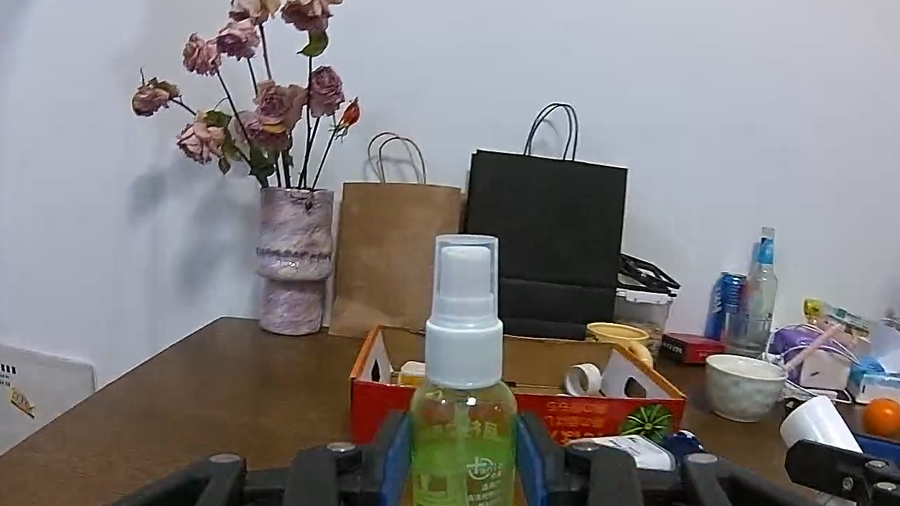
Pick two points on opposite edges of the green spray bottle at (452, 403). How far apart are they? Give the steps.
True span: about 2.8 cm
Opposite edges: (411, 403), (514, 403)
Span in pixels = 514 - 411 = 103 px
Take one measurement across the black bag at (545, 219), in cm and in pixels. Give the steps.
True span: about 25.7 cm
Opposite edges: (465, 212), (622, 227)
Span in pixels = sqrt((622 - 465)^2 + (227 - 212)^2) = 158 px
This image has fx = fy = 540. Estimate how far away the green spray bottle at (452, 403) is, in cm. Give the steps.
Distance = focal length * true span / span in pixels = 540 * 2.8 / 103 = 14.7 cm
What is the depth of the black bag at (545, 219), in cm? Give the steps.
Distance = focal length * true span / span in pixels = 540 * 25.7 / 158 = 87.8 cm
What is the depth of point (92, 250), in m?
0.925
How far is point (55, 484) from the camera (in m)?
0.323
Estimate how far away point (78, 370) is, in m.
0.958
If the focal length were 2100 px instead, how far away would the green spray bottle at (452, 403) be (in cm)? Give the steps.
Distance = focal length * true span / span in pixels = 2100 * 2.8 / 103 = 57.1 cm
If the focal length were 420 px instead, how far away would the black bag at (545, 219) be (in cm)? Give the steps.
Distance = focal length * true span / span in pixels = 420 * 25.7 / 158 = 68.3 cm
